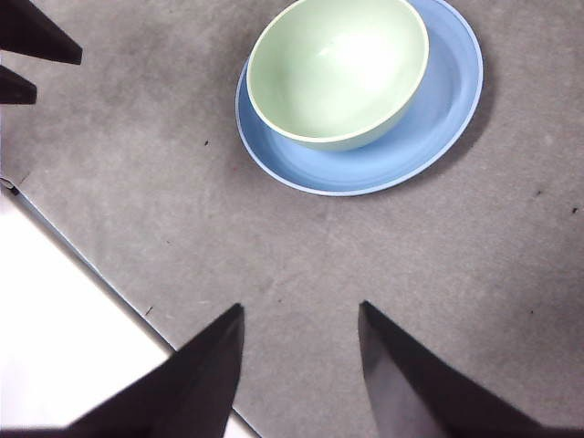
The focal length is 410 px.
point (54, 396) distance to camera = 34.5 centimetres
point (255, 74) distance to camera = 32.7 centimetres
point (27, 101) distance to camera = 24.0 centimetres
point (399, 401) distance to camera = 8.6 centimetres
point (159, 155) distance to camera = 39.8 centimetres
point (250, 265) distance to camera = 33.5 centimetres
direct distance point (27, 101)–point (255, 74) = 15.7 centimetres
